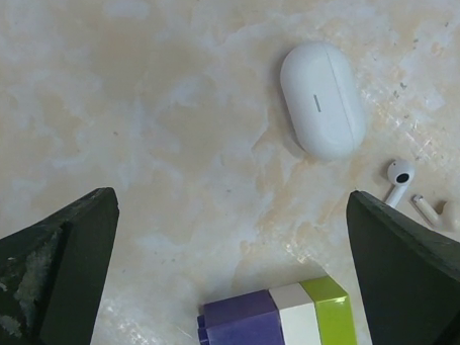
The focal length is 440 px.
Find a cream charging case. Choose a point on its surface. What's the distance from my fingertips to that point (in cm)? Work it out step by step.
Where the fingertips would meet: at (228, 203), depth ≈ 14.9 cm
Cream charging case: at (317, 83), depth ≈ 23.5 cm
Forward = object depth − fingertip depth = 23.5 − 14.9 = 8.6 cm
Right of the fingertips ≈ 4.8 cm
Down from the fingertips ≈ -5.3 cm
Straight-line distance = √(forward² + right² + down²) = √(8.6² + 4.8² + (-5.3)²) = 11.2 cm
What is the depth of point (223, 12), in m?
0.25
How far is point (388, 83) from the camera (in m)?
0.26
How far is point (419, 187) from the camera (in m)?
0.27
